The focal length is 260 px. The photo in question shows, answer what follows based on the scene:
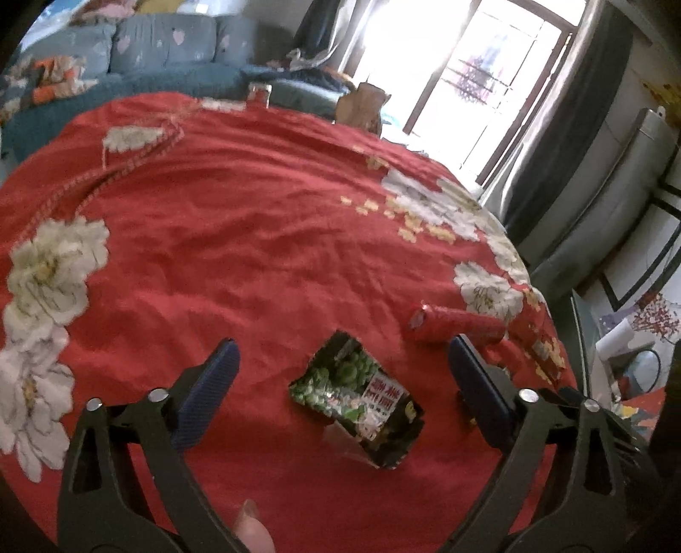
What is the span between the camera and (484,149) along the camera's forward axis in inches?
70.08

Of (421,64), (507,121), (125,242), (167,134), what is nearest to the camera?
(125,242)

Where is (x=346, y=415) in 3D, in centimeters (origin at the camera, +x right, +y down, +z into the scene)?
(0.3, 7.3, 11.7)

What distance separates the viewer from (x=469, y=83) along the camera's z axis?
5.181 ft

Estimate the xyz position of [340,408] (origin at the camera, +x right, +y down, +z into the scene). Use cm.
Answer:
(0.0, 7.0, 12.0)

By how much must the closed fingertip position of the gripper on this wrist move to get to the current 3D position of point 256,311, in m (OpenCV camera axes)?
(-0.051, -0.010, 0.024)

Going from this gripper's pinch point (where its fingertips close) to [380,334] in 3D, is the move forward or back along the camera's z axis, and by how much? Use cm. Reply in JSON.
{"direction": "forward", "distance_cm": 4.5}

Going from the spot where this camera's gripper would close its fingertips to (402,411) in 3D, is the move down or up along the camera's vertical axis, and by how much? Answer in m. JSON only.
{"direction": "down", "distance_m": 0.043}

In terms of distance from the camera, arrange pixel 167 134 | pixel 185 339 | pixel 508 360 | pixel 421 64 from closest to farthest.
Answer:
pixel 185 339
pixel 508 360
pixel 167 134
pixel 421 64

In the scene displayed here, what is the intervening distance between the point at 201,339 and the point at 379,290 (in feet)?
0.435

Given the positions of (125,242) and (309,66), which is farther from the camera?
(309,66)

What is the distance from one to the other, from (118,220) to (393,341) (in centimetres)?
23.7

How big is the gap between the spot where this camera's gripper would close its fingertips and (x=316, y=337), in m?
0.030

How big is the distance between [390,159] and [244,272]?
369 millimetres

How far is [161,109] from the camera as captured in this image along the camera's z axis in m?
0.312

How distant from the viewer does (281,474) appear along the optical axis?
96 mm

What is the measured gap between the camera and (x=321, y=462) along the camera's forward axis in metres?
0.106

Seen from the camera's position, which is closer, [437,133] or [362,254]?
[362,254]

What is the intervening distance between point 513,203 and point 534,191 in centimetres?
19.5

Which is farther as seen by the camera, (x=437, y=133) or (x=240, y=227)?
(x=437, y=133)

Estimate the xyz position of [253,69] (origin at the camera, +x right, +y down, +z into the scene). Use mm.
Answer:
(-676, -1560, 1496)

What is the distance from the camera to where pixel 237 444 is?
0.098 m

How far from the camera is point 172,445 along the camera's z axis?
0.143ft

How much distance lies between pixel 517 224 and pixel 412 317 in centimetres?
189.7

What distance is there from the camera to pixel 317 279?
0.188 meters

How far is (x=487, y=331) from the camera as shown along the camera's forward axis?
18.7 cm

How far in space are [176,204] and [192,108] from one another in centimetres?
31.7
